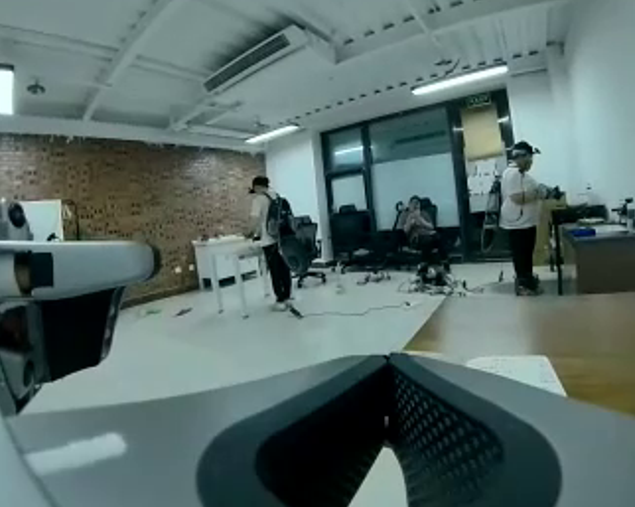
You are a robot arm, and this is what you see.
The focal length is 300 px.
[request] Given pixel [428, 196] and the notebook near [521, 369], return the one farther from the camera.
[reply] pixel [428, 196]
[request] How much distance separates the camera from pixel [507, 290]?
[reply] 2.60 metres
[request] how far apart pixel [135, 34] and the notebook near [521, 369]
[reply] 3.38 metres
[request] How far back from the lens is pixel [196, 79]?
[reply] 3.31 metres
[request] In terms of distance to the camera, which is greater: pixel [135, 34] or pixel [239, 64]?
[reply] pixel [239, 64]
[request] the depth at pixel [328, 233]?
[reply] 5.29 metres
